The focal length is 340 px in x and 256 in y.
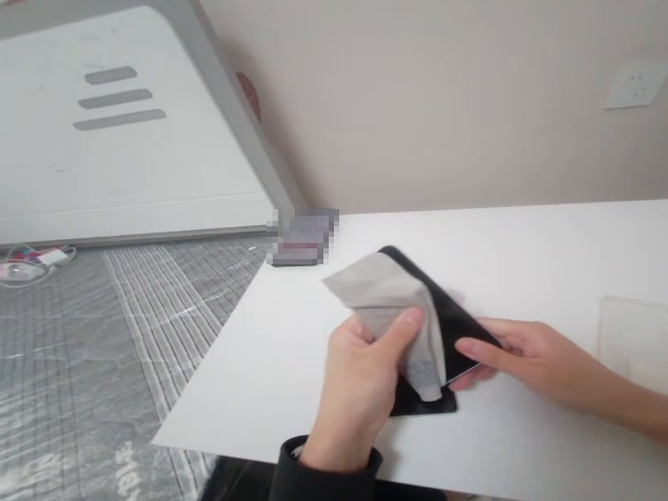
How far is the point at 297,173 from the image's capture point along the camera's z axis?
0.834 metres

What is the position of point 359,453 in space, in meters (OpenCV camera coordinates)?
(0.017, 0.181, 0.211)

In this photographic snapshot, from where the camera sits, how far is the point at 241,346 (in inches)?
15.41

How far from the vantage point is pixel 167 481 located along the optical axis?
43.3 cm

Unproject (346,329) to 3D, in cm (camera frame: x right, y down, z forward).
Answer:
(1.0, 8.3, 25.9)

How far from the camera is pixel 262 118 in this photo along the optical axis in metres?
0.795

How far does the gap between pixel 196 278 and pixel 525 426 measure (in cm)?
76.3

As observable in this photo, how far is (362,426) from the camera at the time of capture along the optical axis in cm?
21.1

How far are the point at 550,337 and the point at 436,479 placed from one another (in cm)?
16.7

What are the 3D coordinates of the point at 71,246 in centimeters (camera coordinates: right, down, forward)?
(-79.6, -1.2, 112.4)

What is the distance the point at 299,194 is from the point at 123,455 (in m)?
0.730

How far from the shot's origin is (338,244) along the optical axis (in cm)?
56.0

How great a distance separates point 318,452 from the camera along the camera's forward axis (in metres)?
0.204

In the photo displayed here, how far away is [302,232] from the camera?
1.816ft

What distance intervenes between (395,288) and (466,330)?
0.237 feet

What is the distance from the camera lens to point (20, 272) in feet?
3.384

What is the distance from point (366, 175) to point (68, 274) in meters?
0.888
